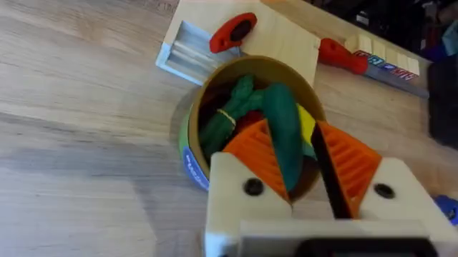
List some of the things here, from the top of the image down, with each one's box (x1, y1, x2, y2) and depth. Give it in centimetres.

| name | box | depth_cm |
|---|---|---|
| red oval object | [210, 12, 257, 54] | 30.4 |
| wooden block | [344, 34, 372, 56] | 46.7 |
| wooden block | [372, 40, 386, 60] | 48.1 |
| wooden block | [381, 47, 397, 71] | 49.3 |
| wooden block | [396, 53, 409, 71] | 50.0 |
| black object | [428, 55, 458, 150] | 55.7 |
| round cardboard container | [179, 56, 326, 200] | 28.2 |
| wooden block | [407, 57, 420, 76] | 51.5 |

